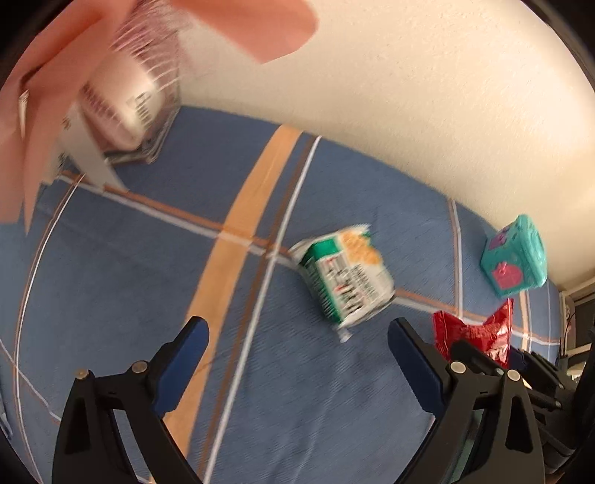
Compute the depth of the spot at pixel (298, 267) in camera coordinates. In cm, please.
The camera is 16.9 cm from the spot at pixel (298, 267).
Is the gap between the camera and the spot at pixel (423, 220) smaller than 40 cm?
yep
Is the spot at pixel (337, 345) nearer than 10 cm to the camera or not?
nope
